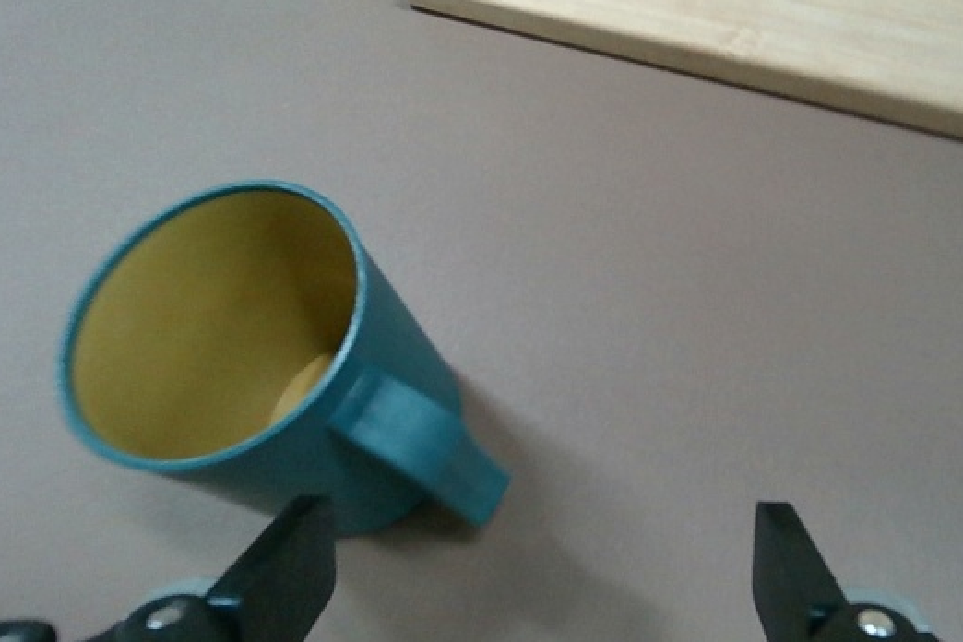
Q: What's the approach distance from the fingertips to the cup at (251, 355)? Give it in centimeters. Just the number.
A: 8.5
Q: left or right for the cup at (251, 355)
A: left
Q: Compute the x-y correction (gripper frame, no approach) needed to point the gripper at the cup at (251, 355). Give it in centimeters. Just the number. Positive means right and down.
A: [-10.7, -2.5]
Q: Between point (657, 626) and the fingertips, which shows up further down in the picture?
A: point (657, 626)
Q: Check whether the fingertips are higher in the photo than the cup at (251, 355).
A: no
